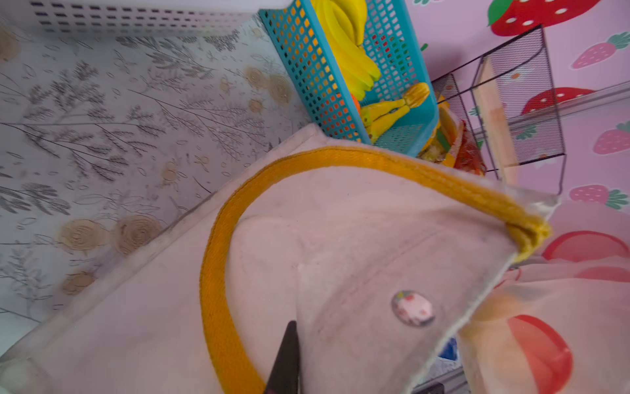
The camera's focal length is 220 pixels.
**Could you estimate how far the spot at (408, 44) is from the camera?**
~0.409 metres.

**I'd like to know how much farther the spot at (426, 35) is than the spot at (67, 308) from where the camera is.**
~0.332 metres.

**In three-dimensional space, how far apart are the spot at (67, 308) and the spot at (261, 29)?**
~0.386 metres.

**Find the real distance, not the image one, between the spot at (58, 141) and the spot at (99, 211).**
~0.065 metres.

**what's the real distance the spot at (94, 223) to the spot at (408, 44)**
~0.530 metres.

